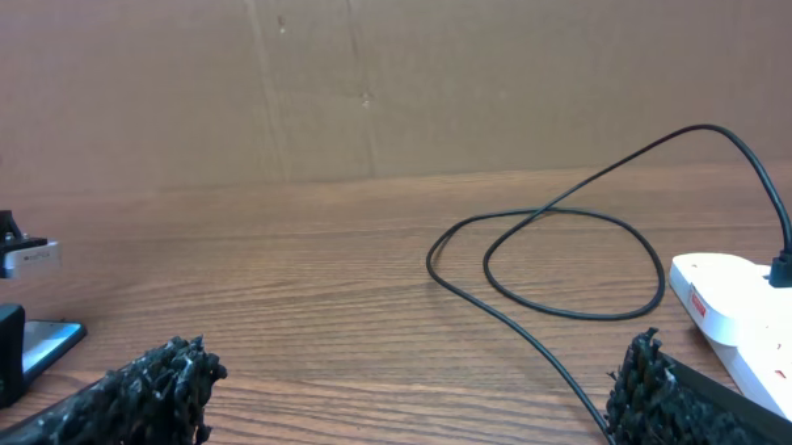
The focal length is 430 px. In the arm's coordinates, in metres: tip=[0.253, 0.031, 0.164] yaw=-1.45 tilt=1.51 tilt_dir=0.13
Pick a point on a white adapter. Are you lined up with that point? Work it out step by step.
White adapter: pixel (762, 322)
Where the gripper would land, going straight down: below the image
Error right in the image ≈ 0.203 m
Error up in the image ≈ 0.134 m
Image right, in the arm's axes = (cos(yaw), sin(yaw)) = (cos(-1.45), sin(-1.45)) = (0.121, -0.993)
Image up, in the arm's axes = (-sin(yaw), cos(yaw)) = (0.993, 0.121)
Move = error right · image right + error up · image up = 0.203 · (0.121, -0.993) + 0.134 · (0.993, 0.121) = (0.158, -0.185) m
Target = tip + move = (0.253, 0.031) + (0.158, -0.185) = (0.411, -0.154) m
Distance to move = √(0.158² + (-0.185)²) = 0.243 m
Lined up (within 0.02 m)? 0.243 ≥ 0.02, so no
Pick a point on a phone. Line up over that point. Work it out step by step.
Phone: pixel (50, 338)
Where the gripper would land, going straight down: below the image
Error right in the image ≈ -0.353 m
Error up in the image ≈ 0.208 m
Image right, in the arm's axes = (cos(yaw), sin(yaw)) = (cos(-1.45), sin(-1.45)) = (0.121, -0.993)
Image up, in the arm's axes = (-sin(yaw), cos(yaw)) = (0.993, 0.121)
Move = error right · image right + error up · image up = -0.353 · (0.121, -0.993) + 0.208 · (0.993, 0.121) = (0.164, 0.376) m
Target = tip + move = (0.253, 0.031) + (0.164, 0.376) = (0.417, 0.407) m
Distance to move = √(0.164² + 0.376²) = 0.410 m
Lined up before the move (within 0.02 m)? 0.410 ≥ 0.02, so no
